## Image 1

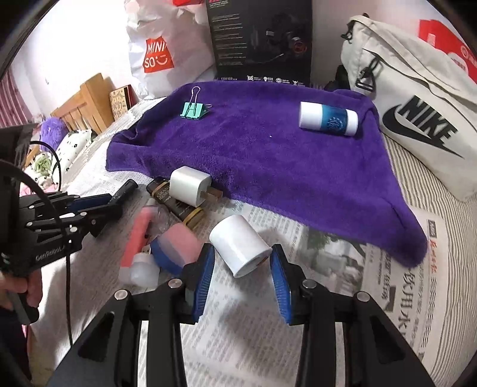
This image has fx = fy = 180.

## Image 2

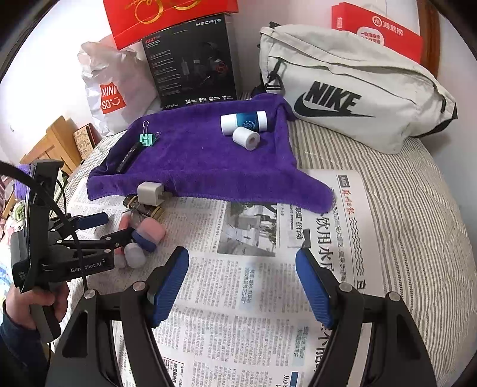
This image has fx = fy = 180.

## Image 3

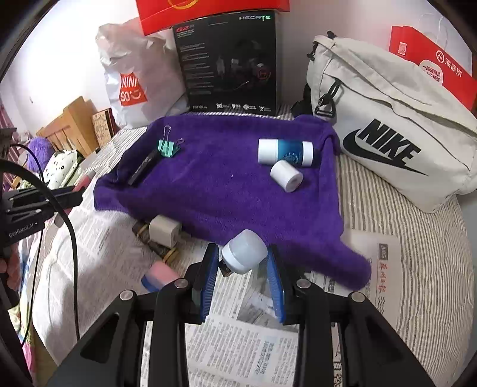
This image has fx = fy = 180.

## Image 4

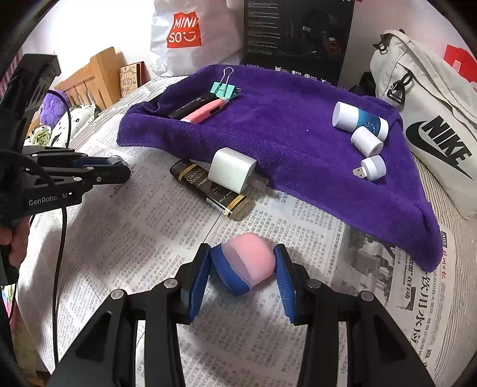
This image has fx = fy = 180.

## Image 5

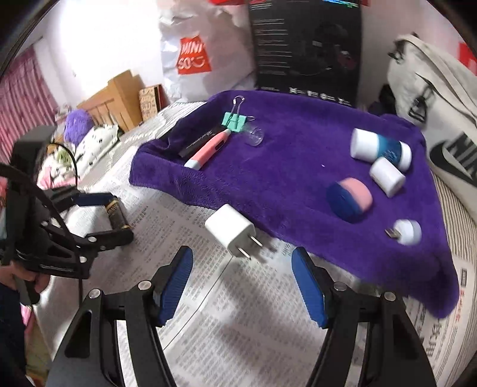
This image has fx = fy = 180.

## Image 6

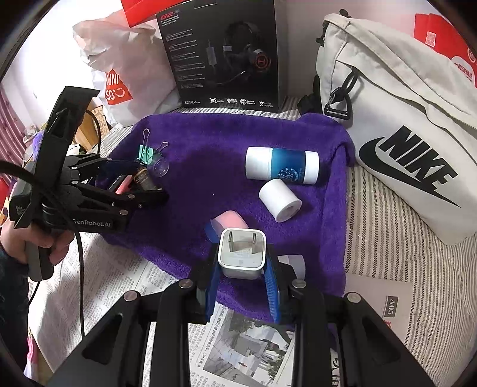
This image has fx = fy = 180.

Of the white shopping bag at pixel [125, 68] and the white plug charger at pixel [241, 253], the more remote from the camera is the white shopping bag.
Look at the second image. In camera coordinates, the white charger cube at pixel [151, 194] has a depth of twenty-one centimetres.
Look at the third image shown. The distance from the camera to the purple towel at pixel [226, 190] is twenty-four centimetres.
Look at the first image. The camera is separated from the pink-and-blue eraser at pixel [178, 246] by thirteen centimetres.
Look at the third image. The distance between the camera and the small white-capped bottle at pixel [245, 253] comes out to ten centimetres.
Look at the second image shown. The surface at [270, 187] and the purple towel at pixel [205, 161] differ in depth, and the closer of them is the surface at [270, 187].
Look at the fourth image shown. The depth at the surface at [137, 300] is seven centimetres.
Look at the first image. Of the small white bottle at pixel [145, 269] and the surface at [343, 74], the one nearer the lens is the small white bottle at pixel [145, 269].
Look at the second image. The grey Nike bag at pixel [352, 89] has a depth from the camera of twenty-one centimetres.
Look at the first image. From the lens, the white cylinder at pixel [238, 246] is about ten centimetres away.
